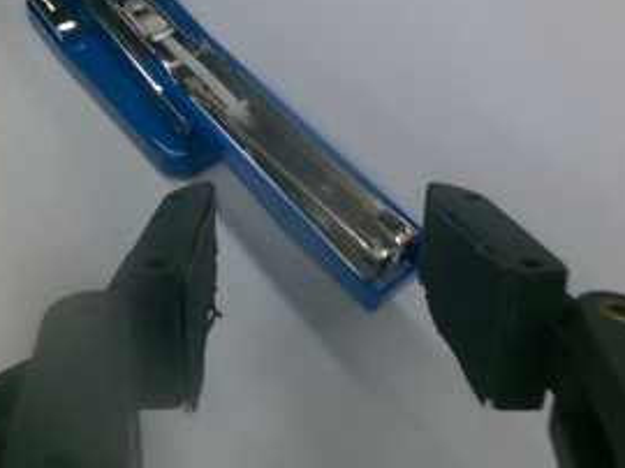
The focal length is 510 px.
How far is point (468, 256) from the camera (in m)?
0.081
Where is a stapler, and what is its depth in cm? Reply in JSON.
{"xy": [195, 110], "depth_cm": 16.2}
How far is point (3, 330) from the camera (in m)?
0.153
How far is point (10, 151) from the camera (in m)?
0.191
